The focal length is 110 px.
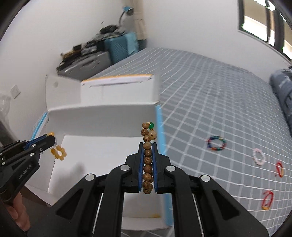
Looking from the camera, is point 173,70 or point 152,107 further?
point 173,70

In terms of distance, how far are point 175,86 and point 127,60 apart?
1.866 ft

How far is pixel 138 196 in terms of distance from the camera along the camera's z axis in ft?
0.682

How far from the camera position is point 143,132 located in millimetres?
123

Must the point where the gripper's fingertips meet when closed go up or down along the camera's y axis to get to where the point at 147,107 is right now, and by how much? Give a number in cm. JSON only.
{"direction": "up", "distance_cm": 6.1}

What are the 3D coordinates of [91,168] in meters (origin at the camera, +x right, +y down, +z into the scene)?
(-0.152, 0.134, 0.250)

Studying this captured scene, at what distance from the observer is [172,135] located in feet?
1.076

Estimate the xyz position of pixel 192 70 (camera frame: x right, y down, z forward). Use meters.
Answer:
(0.317, -0.354, 0.727)

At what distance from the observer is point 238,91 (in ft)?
1.806

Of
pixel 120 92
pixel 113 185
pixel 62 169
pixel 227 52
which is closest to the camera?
pixel 113 185

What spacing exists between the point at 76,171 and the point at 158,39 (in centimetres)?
131.1

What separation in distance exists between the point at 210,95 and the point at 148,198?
0.524 metres

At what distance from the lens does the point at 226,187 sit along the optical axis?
0.641ft

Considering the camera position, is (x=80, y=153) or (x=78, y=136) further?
(x=78, y=136)

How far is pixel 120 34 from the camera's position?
849 mm

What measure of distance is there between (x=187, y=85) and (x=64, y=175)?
67.8cm

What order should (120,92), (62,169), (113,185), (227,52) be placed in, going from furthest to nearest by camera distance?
(227,52) > (120,92) > (62,169) > (113,185)

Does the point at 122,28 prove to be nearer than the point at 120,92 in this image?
No

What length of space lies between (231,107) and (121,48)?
100.2 cm

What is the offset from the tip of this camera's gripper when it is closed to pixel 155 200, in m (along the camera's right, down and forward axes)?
(0.013, 0.144, 0.073)

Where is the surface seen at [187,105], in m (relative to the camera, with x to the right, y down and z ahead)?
(0.159, -0.052, 0.438)

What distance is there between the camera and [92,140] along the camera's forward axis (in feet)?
1.027

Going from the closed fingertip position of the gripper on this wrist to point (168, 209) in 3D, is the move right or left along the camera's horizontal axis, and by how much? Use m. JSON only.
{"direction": "right", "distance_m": 0.023}

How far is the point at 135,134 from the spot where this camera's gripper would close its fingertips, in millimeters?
188

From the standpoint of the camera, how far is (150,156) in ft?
0.338

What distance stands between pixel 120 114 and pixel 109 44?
87.9 cm

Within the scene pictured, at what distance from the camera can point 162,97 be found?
0.486 meters
